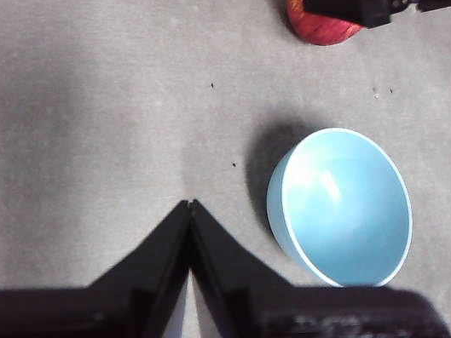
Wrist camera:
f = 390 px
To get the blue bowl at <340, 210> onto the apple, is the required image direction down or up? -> up
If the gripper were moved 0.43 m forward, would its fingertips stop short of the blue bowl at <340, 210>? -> no
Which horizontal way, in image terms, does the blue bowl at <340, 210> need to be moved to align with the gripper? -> left
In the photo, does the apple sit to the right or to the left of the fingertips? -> right
